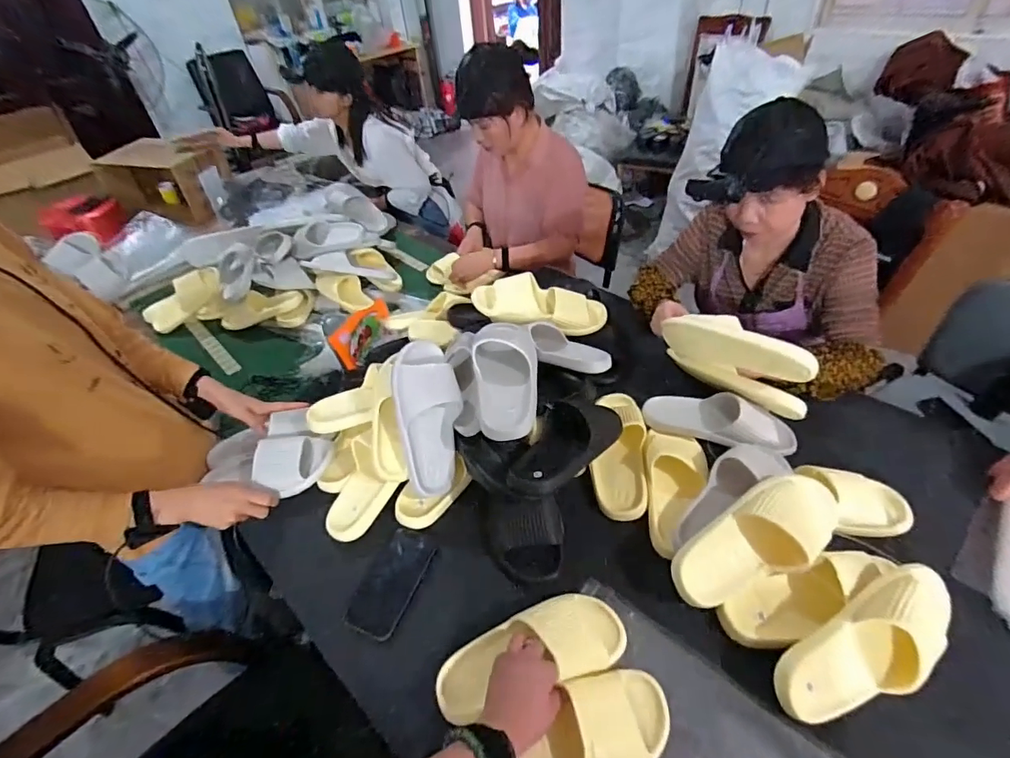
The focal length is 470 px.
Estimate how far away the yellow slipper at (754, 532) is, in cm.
66.5
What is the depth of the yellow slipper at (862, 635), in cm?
57.4
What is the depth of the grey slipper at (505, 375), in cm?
79.3
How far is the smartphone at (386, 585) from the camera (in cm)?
73.3
